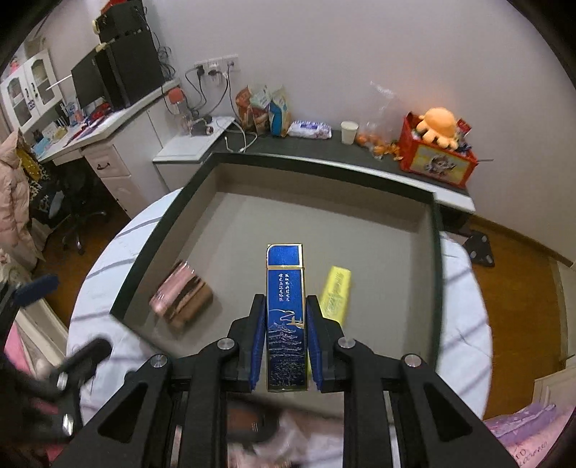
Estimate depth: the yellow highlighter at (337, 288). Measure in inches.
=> It's roughly 8.0 inches from the lens.
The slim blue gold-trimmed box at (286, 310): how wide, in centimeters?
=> Around 1.8 centimeters, I'd say.
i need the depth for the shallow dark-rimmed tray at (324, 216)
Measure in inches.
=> Depth: 10.5 inches.
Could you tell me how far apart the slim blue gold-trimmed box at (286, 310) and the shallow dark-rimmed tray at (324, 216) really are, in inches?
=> Straight line: 7.3 inches.
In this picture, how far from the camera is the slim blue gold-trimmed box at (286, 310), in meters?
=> It's roughly 0.101 meters from the lens.
